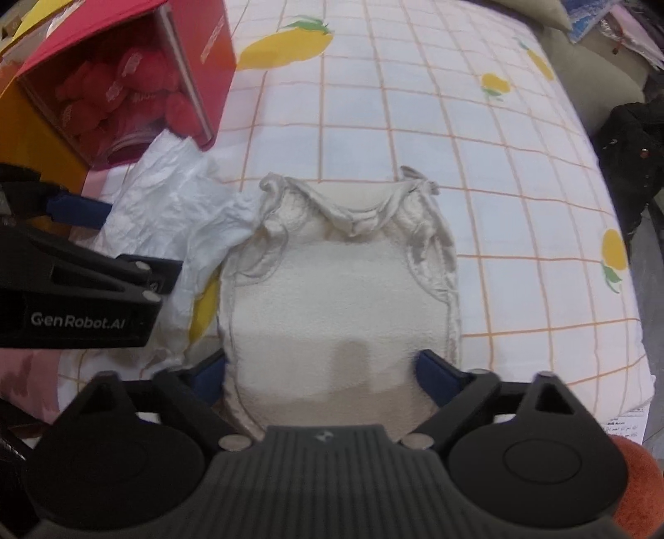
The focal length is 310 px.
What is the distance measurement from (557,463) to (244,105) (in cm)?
26.9

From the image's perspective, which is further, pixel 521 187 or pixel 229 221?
pixel 521 187

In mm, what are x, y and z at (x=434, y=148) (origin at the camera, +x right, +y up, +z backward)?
(78, 95, -203)

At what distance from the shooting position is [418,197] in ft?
0.54

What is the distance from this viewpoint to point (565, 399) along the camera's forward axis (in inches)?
2.39

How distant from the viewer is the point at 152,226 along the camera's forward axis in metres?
0.14

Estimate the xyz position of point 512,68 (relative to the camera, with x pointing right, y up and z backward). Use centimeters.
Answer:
(21.4, 24.3, -24.9)

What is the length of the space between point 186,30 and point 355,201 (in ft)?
0.48

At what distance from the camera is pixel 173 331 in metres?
0.15

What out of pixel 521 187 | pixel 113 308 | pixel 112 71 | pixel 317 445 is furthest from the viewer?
pixel 521 187

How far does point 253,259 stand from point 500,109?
0.25 meters

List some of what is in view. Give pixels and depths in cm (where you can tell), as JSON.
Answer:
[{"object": "cream drawstring bag", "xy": [340, 299], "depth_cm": 16.5}, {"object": "white sheet", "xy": [415, 125], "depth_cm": 20.9}, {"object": "rust-orange cushion", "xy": [639, 481]}]

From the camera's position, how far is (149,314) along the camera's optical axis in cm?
10.4

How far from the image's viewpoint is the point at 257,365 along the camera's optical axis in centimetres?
15.5

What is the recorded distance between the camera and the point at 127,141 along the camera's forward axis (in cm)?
17.6

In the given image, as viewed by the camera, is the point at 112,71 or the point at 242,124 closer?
the point at 112,71

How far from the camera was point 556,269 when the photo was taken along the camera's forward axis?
0.581 feet

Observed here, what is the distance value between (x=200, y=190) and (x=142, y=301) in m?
0.07
